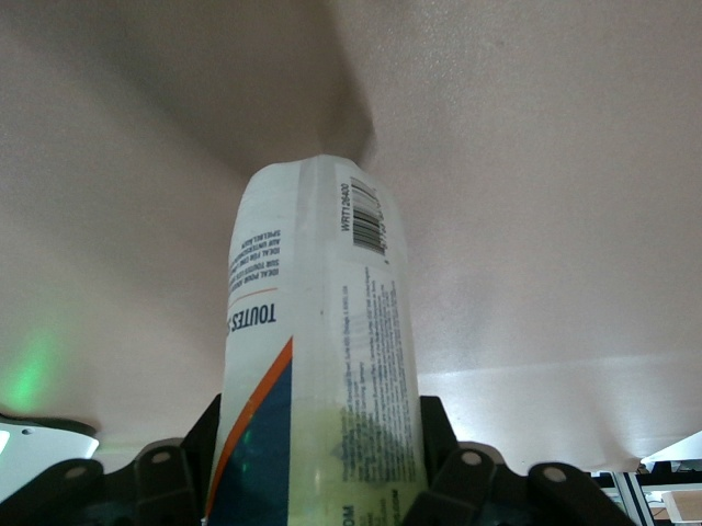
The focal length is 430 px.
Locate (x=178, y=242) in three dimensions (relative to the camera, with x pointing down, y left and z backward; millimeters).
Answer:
(-15, 107, -257)

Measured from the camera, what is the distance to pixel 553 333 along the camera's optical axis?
381mm

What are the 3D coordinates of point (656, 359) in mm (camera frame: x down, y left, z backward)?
(97, -317, -443)

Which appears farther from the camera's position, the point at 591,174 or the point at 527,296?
the point at 527,296

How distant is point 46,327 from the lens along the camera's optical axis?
340 mm

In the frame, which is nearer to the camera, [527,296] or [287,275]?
[287,275]

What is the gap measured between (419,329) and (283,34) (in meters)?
0.262

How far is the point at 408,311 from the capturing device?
147mm

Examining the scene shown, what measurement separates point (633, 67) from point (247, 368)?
0.190 meters

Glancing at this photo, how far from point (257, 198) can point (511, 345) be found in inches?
12.63

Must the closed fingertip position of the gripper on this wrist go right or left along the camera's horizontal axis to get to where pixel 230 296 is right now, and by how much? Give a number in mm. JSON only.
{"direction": "left", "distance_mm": 31}

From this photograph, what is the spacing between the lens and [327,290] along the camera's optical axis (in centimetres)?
12.6

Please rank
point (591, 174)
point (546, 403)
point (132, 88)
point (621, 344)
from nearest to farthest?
point (132, 88) < point (591, 174) < point (621, 344) < point (546, 403)

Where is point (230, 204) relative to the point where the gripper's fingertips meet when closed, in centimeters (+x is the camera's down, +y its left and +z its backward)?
(-9.7, 5.7, -6.7)

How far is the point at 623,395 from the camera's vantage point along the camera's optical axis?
53.8 centimetres

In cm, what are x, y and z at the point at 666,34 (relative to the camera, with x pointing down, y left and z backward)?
(-9.0, -12.0, -16.2)

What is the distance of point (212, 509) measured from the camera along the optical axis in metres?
0.107

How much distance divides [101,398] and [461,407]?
43.7cm

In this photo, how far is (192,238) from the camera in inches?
9.97

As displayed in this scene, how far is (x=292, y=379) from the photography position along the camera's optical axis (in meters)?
0.114

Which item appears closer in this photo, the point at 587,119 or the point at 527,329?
the point at 587,119

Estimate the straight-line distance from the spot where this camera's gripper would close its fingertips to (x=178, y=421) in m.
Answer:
0.490

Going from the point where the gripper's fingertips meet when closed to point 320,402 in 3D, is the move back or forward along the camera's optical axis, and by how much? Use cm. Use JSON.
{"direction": "back", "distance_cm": 5.4}

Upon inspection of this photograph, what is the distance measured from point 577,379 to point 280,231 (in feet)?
1.527

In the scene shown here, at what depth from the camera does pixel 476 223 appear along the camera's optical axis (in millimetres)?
250

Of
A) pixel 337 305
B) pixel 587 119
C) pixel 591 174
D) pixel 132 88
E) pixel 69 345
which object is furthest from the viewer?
pixel 69 345

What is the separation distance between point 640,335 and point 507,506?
0.368 m
